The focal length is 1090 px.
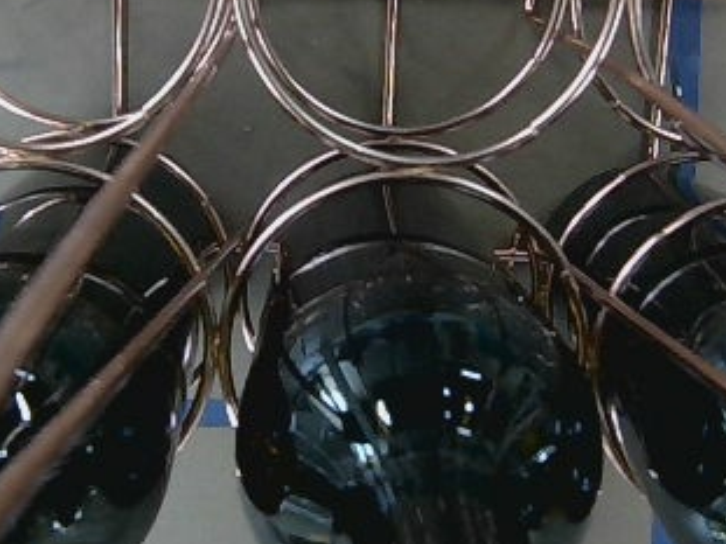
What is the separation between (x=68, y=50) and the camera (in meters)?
0.343

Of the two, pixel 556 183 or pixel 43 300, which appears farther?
pixel 556 183

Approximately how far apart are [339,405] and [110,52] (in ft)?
0.645

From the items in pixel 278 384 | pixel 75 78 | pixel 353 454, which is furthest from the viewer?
pixel 75 78

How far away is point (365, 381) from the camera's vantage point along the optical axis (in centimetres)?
18.9

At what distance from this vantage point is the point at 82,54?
0.344 meters

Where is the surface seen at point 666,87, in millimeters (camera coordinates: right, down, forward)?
(98, -60, 353)

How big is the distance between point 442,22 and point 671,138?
0.082m

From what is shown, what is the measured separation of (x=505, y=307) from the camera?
206 mm

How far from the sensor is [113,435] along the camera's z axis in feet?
0.662

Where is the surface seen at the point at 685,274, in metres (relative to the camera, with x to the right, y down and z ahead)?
(0.070, 0.000, 0.240)

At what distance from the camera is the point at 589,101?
0.351 metres

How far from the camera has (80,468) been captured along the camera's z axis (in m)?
0.196

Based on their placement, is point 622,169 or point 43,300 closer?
point 43,300

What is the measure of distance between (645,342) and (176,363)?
10.2cm

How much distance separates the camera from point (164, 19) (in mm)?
342

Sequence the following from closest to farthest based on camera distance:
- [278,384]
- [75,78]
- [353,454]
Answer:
1. [353,454]
2. [278,384]
3. [75,78]

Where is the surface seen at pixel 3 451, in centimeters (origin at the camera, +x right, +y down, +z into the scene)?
(-6.2, 3.1, 18.8)

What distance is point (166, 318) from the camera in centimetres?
23.2

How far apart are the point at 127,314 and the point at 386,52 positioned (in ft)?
0.522

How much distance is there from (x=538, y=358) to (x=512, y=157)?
6.51 inches

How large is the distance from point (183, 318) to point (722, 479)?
11.8cm
